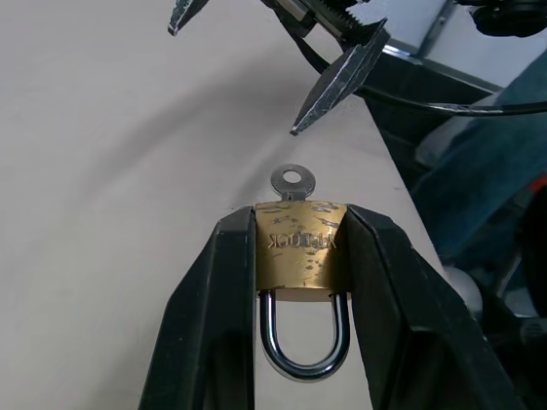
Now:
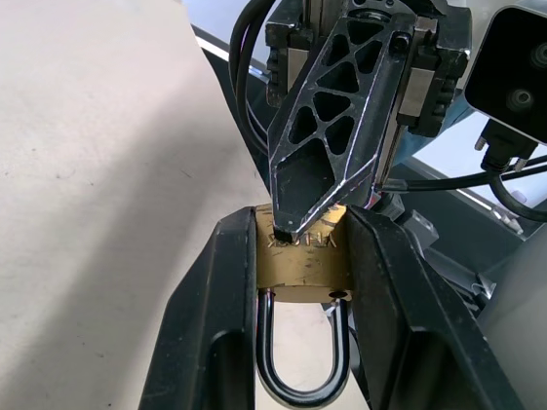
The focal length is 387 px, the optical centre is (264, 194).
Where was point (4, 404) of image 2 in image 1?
[193, 234]
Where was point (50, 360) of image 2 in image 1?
[217, 219]
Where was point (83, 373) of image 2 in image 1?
hidden
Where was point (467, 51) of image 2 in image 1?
out of view
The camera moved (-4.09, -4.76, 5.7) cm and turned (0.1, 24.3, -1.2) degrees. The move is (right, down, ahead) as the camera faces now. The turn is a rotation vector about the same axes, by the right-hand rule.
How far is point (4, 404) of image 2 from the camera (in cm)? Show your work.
Match in image 1: (193, 234)
Lens distortion: small
Corrected for the turn = (193, 234) rotated by (-0.1, -24.3, 1.2) degrees = (-5, 239)
Shift in y = 239 − 404 = -165 px
Pixels from centre = 239 − 194 = 45 px
Depth = (focal length × move down − pixels from centre × move ahead) / shift = (387 × (-4.76) − 45 × 5.7) / (-165) = (-1842.12 − 256.5) / (-165) = -2098.62 / (-165) = 12.7 cm
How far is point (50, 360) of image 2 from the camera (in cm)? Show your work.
Match in image 1: (217, 219)
Lens distortion: small
Corrected for the turn = (217, 219) rotated by (-0.1, -24.3, 1.2) degrees = (29, 221)
Shift in y = 221 − 360 = -139 px
Pixels from centre = 221 − 194 = 27 px
Depth = (focal length × move down − pixels from centre × move ahead) / shift = (387 × (-4.76) − 27 × 5.7) / (-139) = (-1842.12 − 153.9) / (-139) = -1996.02 / (-139) = 14.4 cm
